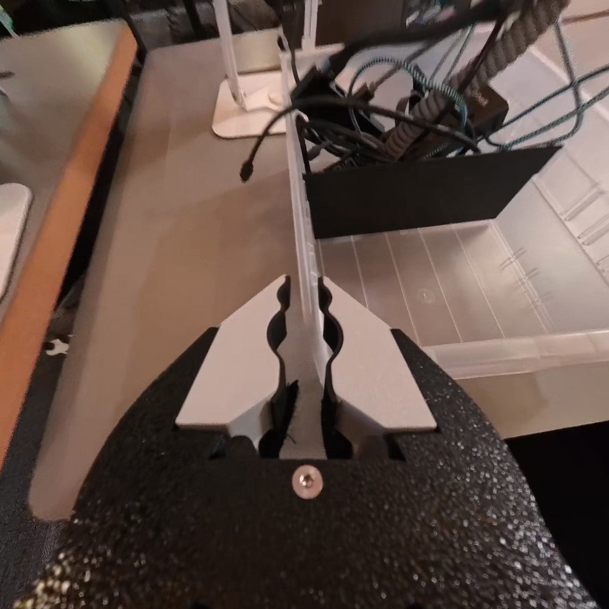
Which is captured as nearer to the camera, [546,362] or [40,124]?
[546,362]

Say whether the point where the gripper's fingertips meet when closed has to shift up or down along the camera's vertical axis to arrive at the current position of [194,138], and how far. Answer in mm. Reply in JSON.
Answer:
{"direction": "up", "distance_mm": 223}

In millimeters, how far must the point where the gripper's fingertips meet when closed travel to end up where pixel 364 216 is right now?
120

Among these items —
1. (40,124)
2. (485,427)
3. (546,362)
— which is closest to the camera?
(485,427)

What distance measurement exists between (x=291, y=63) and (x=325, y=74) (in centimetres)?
8.7

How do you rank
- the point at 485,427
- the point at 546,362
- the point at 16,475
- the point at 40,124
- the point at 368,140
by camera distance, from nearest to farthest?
the point at 485,427 → the point at 546,362 → the point at 368,140 → the point at 16,475 → the point at 40,124

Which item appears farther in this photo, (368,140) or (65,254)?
(65,254)

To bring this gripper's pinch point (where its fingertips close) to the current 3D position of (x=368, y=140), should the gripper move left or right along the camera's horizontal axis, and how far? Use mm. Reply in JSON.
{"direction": "right", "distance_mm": 49}

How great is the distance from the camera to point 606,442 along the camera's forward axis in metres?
0.252

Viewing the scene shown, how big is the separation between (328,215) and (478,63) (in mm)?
128

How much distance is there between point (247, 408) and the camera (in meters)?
0.067

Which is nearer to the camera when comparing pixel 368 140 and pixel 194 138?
pixel 368 140

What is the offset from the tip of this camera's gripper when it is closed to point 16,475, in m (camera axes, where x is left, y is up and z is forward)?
(0.245, -0.161, 0.065)

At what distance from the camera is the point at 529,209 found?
0.263 metres

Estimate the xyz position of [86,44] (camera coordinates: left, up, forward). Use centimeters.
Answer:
(36.2, 43.1, 42.4)

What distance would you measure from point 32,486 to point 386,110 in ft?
1.200

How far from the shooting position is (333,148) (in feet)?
0.726

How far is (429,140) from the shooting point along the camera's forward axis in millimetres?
185

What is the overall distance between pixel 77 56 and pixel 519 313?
2.284ft

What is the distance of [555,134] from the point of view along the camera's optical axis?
255 millimetres

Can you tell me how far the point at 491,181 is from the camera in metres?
0.209

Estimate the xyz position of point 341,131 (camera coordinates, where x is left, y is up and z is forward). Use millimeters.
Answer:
(-28, 131, 194)

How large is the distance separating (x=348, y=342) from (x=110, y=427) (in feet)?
0.707

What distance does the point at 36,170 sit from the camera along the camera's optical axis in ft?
0.895

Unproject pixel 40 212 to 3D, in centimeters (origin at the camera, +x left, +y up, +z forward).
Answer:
(25.0, 8.7, 24.1)

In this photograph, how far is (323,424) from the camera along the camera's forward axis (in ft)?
0.615

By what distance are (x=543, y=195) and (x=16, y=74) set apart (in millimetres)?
735
